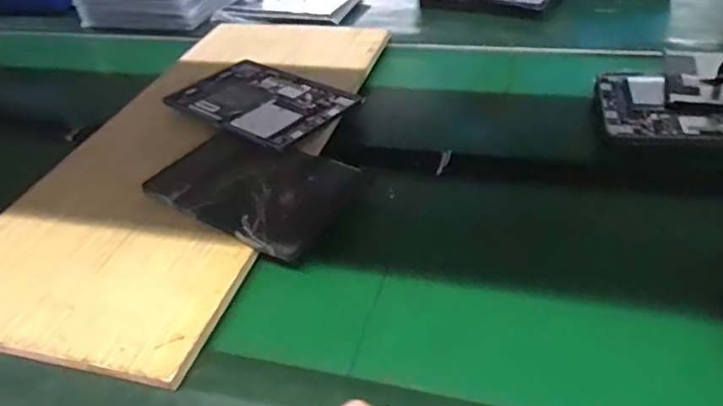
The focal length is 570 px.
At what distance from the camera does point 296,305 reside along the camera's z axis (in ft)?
1.915

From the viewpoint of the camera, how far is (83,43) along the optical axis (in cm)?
126.7

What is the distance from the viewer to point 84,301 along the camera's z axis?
0.604 m

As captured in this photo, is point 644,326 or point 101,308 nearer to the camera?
point 644,326

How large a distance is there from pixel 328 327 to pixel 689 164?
0.513 m

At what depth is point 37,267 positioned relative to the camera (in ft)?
2.141

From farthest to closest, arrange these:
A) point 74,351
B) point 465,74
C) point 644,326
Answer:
point 465,74 > point 74,351 > point 644,326

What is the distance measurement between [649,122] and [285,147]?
1.526 ft

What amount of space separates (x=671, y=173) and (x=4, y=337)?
79.2 cm

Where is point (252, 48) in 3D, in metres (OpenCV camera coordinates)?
(-0.193, -0.278, 1.031)

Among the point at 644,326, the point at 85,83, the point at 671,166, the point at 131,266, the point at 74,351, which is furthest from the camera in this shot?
the point at 85,83

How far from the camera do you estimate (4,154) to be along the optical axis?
1.242m

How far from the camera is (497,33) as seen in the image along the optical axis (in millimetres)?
1012

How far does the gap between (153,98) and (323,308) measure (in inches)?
20.45

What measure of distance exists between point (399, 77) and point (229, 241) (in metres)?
0.496

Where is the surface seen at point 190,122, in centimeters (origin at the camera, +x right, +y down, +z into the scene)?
(-24.4, -11.6, 83.1)

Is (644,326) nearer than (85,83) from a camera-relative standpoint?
Yes

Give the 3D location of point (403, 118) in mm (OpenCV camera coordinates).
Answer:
(67, -134, 896)

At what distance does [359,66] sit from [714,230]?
0.567 metres

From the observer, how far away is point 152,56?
124.6 cm

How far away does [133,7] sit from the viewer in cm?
121.9

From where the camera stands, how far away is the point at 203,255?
628 millimetres

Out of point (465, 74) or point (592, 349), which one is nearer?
point (592, 349)
